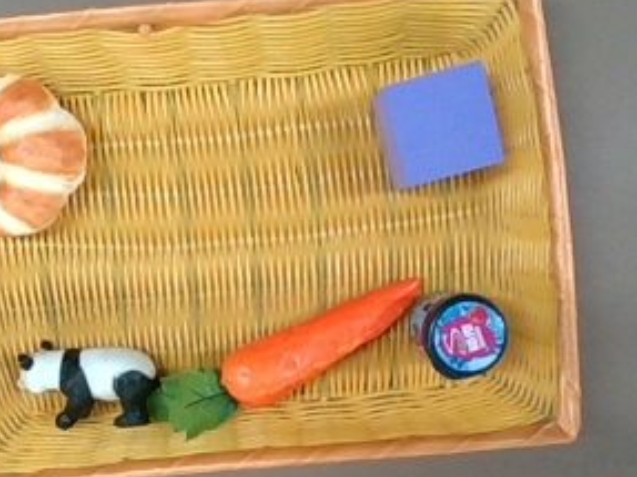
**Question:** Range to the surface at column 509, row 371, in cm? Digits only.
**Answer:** 56.0

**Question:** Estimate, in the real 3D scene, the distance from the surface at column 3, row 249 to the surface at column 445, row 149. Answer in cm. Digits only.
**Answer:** 29.2

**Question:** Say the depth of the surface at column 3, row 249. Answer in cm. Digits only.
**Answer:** 56.4

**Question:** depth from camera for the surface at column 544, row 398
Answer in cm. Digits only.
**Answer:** 53.2

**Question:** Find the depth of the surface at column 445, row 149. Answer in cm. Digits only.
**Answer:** 51.4

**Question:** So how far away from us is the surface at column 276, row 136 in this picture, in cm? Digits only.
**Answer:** 57.5

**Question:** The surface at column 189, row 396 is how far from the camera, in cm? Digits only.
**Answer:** 53.9

